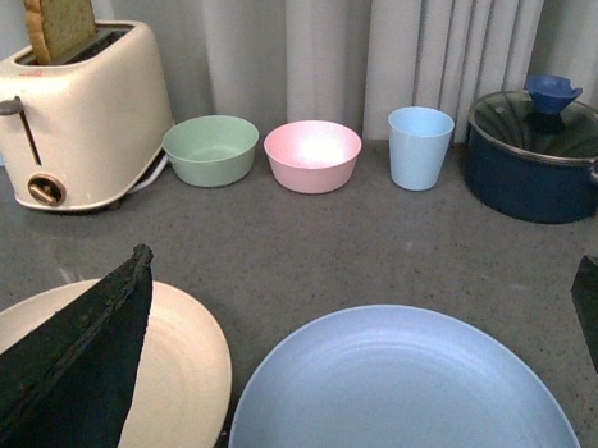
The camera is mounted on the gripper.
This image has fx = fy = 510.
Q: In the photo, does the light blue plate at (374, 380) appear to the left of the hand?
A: No.
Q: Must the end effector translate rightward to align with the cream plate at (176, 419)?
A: No.
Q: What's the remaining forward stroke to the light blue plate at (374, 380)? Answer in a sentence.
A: Counting only the direction the gripper points, the light blue plate at (374, 380) is ahead of the jaw tips by 17 cm.
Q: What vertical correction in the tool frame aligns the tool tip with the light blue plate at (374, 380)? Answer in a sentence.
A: The TCP, moving up or down in the end effector's frame to center on the light blue plate at (374, 380), needs to go 27 cm down.
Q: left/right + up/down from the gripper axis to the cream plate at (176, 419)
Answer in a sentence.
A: The in-plane displacement from the gripper axis to the cream plate at (176, 419) amounts to 11 cm left and 27 cm down.
